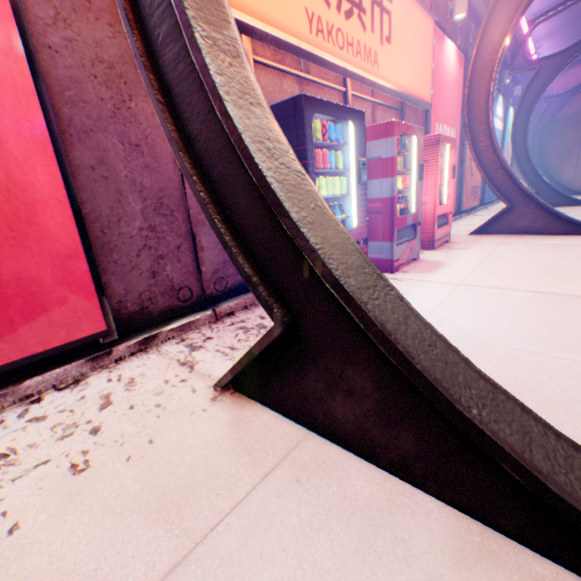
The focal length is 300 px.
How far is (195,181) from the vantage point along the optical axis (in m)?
1.55

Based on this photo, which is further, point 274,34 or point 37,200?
point 274,34

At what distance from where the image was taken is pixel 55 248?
2.17 m

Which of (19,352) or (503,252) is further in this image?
(503,252)

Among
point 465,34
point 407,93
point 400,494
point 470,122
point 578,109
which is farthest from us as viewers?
point 578,109

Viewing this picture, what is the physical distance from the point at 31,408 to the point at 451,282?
4.29 metres

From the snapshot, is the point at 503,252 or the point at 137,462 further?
the point at 503,252

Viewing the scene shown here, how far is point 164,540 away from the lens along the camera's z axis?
1.14 m

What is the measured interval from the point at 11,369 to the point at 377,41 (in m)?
6.18

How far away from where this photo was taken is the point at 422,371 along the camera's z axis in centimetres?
99

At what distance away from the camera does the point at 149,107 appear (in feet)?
8.72

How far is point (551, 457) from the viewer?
0.92 metres

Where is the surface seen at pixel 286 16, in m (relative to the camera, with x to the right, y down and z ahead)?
(-0.04, -3.02, 3.32)

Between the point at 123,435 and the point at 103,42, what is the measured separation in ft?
9.45

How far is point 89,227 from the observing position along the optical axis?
7.98 feet

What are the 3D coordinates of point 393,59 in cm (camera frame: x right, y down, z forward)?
(179, -402, 521)

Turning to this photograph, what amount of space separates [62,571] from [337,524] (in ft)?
3.28

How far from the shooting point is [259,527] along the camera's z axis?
3.76ft

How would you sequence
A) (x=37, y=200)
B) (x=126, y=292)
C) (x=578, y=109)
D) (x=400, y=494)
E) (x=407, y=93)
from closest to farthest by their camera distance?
(x=400, y=494), (x=37, y=200), (x=126, y=292), (x=407, y=93), (x=578, y=109)

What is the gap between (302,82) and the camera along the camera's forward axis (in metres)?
4.04

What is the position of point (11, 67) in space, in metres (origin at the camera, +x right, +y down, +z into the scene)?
(-1.75, -1.40, 1.90)

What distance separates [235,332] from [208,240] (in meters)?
1.06

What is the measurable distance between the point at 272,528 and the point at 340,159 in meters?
3.29
